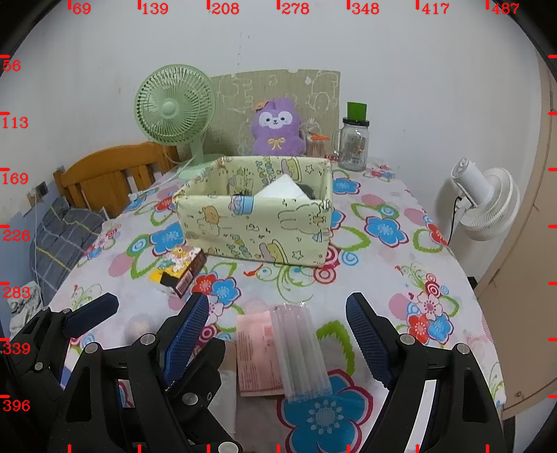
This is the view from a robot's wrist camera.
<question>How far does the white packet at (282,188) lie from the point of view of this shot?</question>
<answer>11.8 inches.</answer>
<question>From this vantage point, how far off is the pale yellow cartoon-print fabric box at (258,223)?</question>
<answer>9.5 inches from the camera.</answer>
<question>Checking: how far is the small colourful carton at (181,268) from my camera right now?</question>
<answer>Close to 10.0 inches.</answer>
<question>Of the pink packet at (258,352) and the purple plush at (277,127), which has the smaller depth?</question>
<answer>the pink packet</answer>
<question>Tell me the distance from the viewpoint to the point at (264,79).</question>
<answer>Estimated at 20.2 inches.</answer>
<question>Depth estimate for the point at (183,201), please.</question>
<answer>It's roughly 9.4 inches from the lens.</answer>
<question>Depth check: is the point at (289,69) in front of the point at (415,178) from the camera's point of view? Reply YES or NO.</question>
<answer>YES</answer>
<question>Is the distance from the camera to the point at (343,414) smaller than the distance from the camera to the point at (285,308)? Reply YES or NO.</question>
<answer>YES</answer>
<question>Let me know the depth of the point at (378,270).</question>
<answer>About 10.3 inches from the camera.</answer>
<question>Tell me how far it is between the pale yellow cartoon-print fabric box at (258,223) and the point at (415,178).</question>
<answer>Roughly 27.1 inches.</answer>
